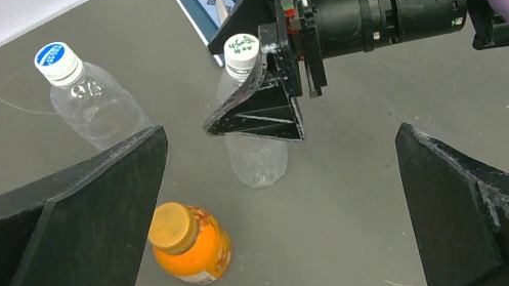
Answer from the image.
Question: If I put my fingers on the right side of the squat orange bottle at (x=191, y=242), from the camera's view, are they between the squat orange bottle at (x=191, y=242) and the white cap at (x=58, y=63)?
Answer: No.

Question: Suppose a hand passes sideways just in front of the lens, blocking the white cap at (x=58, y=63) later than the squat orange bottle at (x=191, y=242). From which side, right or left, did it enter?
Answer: Right.

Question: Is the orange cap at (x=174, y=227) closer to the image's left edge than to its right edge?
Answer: Yes.

